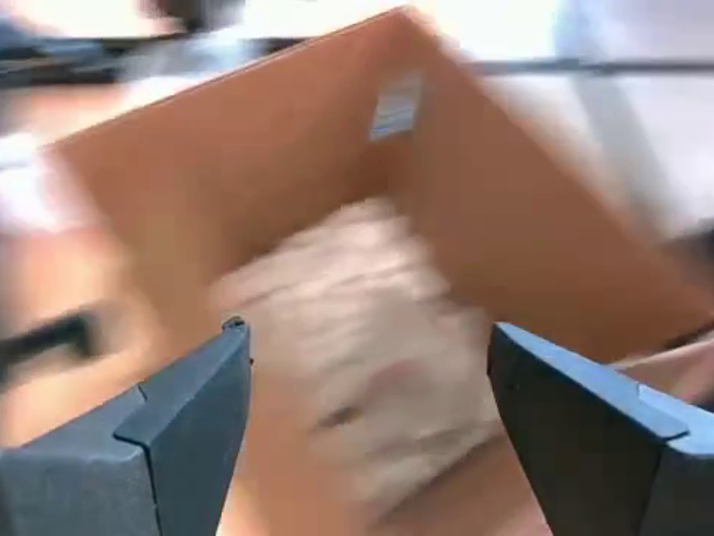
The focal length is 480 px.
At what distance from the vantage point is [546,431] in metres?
0.09

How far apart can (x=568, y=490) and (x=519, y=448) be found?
0.02m

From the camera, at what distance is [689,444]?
59 mm

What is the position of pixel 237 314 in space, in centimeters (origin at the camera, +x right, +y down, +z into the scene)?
(-10.1, 3.9, 40.2)

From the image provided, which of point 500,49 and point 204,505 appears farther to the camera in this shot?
point 500,49

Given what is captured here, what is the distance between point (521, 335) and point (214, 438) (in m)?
0.06

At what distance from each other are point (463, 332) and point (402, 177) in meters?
0.14

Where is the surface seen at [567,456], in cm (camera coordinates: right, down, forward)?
(3.4, 3.1, 7.9)

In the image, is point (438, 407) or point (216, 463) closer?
point (216, 463)

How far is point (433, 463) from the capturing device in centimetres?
36.0

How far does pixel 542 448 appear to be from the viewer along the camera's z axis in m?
0.09

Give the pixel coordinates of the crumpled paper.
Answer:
(356,343)

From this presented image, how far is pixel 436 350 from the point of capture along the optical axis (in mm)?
398

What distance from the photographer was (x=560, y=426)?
0.266ft

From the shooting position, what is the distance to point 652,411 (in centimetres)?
6.8

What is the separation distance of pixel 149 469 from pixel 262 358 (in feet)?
1.11

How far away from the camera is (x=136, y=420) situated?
0.204 feet

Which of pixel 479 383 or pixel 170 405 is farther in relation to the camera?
pixel 479 383
